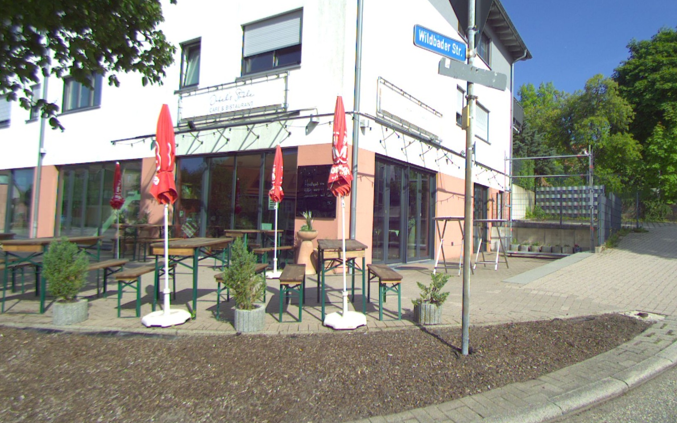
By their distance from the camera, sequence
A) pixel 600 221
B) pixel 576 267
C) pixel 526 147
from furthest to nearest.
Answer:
pixel 526 147, pixel 600 221, pixel 576 267

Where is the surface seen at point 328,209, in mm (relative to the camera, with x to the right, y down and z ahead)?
(-196, -32, 8664)

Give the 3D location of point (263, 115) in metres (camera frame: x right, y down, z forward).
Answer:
(-1.64, -2.02, 9.76)

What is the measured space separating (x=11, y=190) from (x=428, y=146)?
51.4ft

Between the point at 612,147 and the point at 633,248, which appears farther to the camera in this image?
the point at 612,147

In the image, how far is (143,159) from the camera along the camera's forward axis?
40.4 feet

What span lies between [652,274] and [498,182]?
34.4 ft

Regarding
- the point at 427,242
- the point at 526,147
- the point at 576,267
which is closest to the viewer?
the point at 576,267

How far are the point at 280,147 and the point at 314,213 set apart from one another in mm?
1488

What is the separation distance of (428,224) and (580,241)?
21.1 ft

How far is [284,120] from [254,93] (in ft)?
3.53

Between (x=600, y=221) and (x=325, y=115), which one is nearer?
(x=325, y=115)

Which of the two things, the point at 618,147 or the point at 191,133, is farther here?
the point at 618,147

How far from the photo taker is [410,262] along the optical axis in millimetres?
10979

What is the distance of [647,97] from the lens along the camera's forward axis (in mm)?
24522

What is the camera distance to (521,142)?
22.8 m

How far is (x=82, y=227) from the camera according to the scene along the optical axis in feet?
46.8

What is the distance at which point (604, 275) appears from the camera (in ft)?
24.0

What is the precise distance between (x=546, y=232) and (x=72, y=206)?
16.2 m

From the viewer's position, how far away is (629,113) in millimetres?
23887

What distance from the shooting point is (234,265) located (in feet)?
31.3

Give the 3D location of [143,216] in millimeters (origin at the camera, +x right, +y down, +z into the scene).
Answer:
(-5079, 108, 11991)

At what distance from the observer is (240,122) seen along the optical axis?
8.89m
